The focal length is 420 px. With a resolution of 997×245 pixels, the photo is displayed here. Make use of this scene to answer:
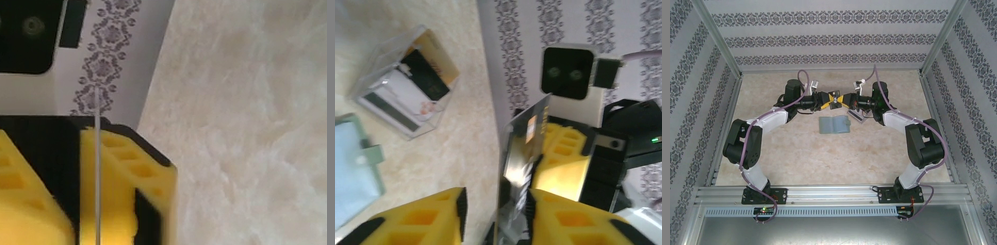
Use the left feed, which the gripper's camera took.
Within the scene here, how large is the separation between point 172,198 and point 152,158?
0.092ft

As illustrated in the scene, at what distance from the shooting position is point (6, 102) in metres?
0.18

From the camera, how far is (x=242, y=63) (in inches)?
18.13

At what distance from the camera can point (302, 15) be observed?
393 millimetres

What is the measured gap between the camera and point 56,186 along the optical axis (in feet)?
0.58

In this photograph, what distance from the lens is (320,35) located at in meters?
0.36

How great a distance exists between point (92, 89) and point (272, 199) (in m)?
0.44

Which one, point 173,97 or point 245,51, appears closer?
point 245,51

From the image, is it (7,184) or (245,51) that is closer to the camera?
(7,184)

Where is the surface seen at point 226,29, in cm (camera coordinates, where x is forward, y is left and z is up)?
(50.9, -7.1, 10.8)

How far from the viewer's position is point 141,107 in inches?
30.33

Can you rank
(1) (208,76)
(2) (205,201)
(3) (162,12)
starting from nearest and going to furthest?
(2) (205,201)
(1) (208,76)
(3) (162,12)

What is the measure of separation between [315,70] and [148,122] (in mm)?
340

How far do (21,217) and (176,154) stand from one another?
1.473 feet

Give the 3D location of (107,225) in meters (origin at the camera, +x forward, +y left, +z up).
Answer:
(0.137, 0.018, -0.034)

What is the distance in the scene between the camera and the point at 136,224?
135mm

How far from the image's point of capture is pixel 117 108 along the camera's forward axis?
75.6 centimetres

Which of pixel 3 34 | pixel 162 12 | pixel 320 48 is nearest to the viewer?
pixel 3 34

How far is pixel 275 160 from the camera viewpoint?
37.6cm

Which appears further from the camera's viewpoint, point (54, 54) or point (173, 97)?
point (173, 97)

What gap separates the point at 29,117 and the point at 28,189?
0.212ft

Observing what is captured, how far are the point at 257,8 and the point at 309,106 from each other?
0.15m

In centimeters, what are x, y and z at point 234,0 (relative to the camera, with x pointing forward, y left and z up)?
(51.0, -7.9, 14.1)
